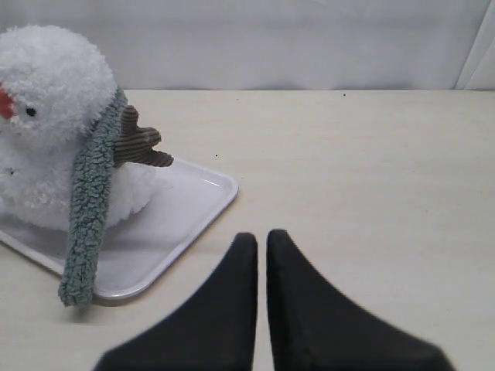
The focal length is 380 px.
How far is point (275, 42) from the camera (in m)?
0.654
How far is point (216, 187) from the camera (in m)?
0.450
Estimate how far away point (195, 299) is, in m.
0.078
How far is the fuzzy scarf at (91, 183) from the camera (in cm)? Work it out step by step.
Real span: about 15.9 cm
Opposite edges: (70, 305), (104, 110)
Apparent span = sqrt((104 - 70)^2 + (305 - 110)^2) = 198 px
Distance from the camera = focal length * real span / apparent span = 380 * 15.9 / 198 = 30.5 cm
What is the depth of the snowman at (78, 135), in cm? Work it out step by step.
Real span: about 22.1 cm
Opposite edges: (78, 34), (78, 304)
Apparent span = 304 - 34 = 270 px
Distance from the camera = focal length * real span / apparent span = 380 * 22.1 / 270 = 31.1 cm
